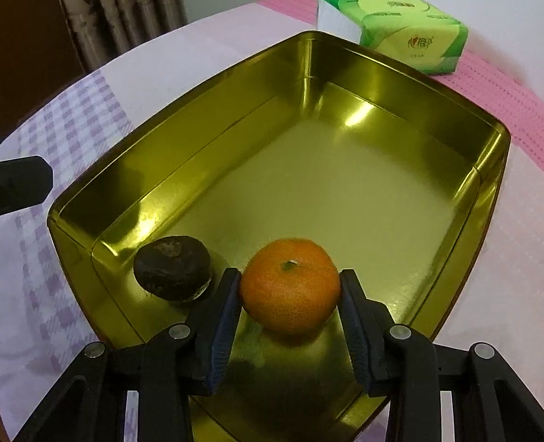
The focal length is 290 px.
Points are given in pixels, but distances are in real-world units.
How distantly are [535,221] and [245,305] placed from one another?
8.51 inches

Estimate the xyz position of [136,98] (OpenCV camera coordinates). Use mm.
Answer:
(-136, -118, 249)

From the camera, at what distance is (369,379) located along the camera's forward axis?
0.222 ft

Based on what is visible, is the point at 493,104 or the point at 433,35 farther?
the point at 493,104

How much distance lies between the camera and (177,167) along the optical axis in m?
0.194

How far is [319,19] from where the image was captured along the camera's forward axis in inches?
9.83

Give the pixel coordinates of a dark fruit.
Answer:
[173,267]

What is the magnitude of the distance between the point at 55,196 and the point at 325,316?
225 millimetres

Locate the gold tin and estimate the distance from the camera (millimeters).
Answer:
(452, 116), 168 millimeters

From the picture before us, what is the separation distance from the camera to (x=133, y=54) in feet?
0.993

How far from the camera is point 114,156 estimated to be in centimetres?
14.8

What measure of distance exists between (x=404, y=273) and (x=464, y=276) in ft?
0.179

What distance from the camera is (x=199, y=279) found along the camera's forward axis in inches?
5.29

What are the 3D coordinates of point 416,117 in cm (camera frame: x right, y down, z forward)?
(11.0, -7.7, 19.3)

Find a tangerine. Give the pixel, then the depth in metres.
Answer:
(289, 292), 0.102 metres

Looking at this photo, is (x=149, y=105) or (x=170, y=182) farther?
(x=149, y=105)

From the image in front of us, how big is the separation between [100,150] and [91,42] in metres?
0.877

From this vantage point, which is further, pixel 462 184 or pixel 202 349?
pixel 462 184

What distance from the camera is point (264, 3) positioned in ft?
1.180

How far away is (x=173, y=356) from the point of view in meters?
0.070
